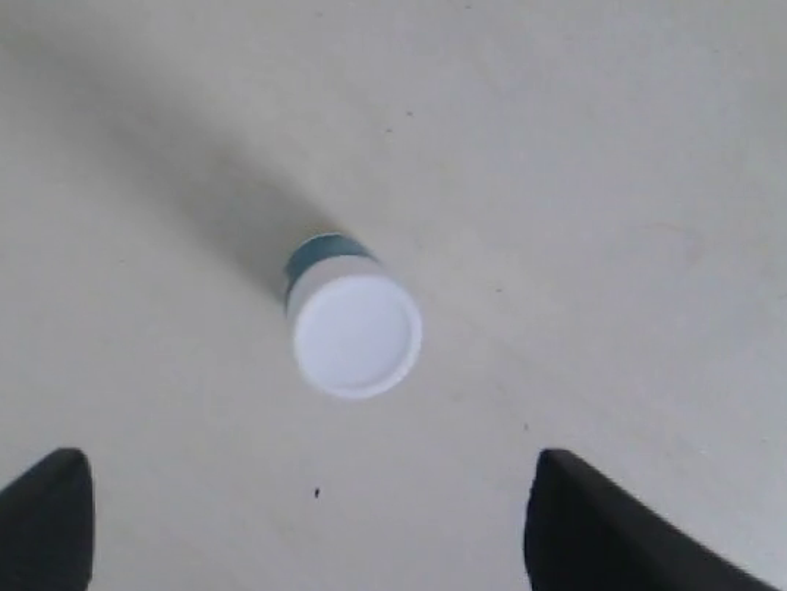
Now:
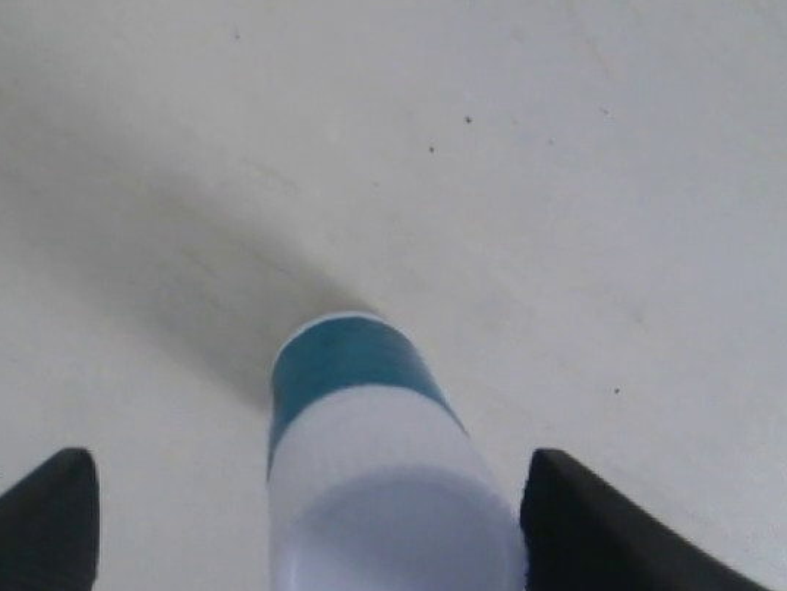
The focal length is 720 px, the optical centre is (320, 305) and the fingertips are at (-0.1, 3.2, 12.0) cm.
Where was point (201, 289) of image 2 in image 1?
[243, 217]
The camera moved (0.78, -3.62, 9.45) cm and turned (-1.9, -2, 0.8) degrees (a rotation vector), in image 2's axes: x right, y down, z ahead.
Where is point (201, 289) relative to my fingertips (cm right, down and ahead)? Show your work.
In image 1: (243, 217)
Lens distortion: small
Without the rotation = (243, 217) rotated by (1.9, 2, -0.8) degrees = (267, 194)
Parallax in y = 194 - 289 = -95 px
Pixels from centre = 194 - 305 = -111 px
Depth = (focal length * move down - pixels from centre * move ahead) / parallax = (720 * (-3.62) - (-111) * 9.45) / (-95) = (-2606.4 - (-1048.95)) / (-95) = -1557.45 / (-95) = 16.4 cm
Right of the camera = (x - centre x) * depth / focal length = (201 - 320) * 16.4 / 720 = -2.7 cm
Down from the camera = (y - centre y) * depth / focal length = (289 - 305) * 16.4 / 720 = -0.4 cm
From the fingertips = (right, down, depth) - fingertips = (-2.7, -0.4, 16.4) - (-0.1, 3.2, 12.0) = (-2.6, -3.6, 4.4) cm
Between the fingers? no
